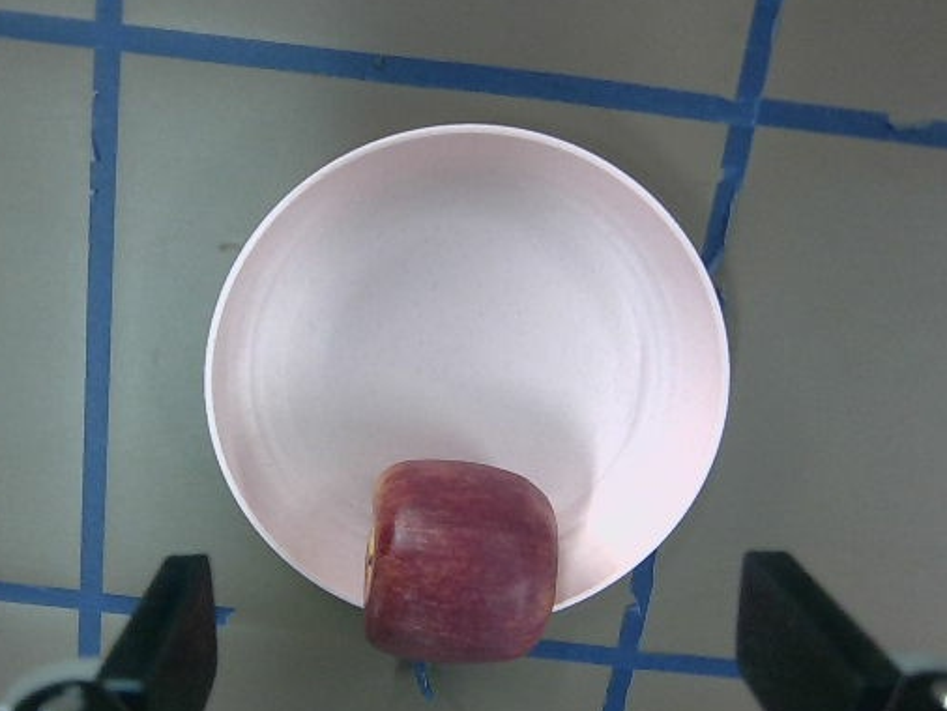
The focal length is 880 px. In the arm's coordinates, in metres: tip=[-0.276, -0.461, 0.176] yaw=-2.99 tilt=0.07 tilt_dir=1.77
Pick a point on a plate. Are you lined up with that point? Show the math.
Plate: at (451, 289)
Going straight down, the gripper lands at: (447, 324)
Error right in the image ≈ 0.001 m
Error up in the image ≈ 0.015 m
Image right, in the arm's axes = (cos(yaw), sin(yaw)) = (cos(-2.99), sin(-2.99)) = (-0.989, -0.151)
Image up, in the arm's axes = (-sin(yaw), cos(yaw)) = (0.151, -0.989)
Move = error right * image right + error up * image up = 0.001 * (-0.989, -0.151) + 0.015 * (0.151, -0.989) = (0.001, -0.015) m
Goal = tip + move = (-0.276, -0.461) + (0.001, -0.015) = (-0.275, -0.476) m
Length of the move = sqrt(0.001^2 + (-0.015)^2) = 0.015 m
Lined up (within 0.02 m)? 0.015 < 0.02, so yes
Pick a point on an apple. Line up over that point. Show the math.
Apple: at (461, 560)
Going straight down, the gripper lands at: (447, 324)
Error right in the image ≈ 0.001 m
Error up in the image ≈ -0.064 m
Image right, in the arm's axes = (cos(yaw), sin(yaw)) = (cos(-2.99), sin(-2.99)) = (-0.989, -0.151)
Image up, in the arm's axes = (-sin(yaw), cos(yaw)) = (0.151, -0.989)
Move = error right * image right + error up * image up = 0.001 * (-0.989, -0.151) + (-0.064) * (0.151, -0.989) = (-0.011, 0.063) m
Goal = tip + move = (-0.276, -0.461) + (-0.011, 0.063) = (-0.287, -0.398) m
Length of the move = sqrt((-0.011)^2 + 0.063^2) = 0.064 m
Lined up already (within 0.02 m)? 0.064 >= 0.02, so no
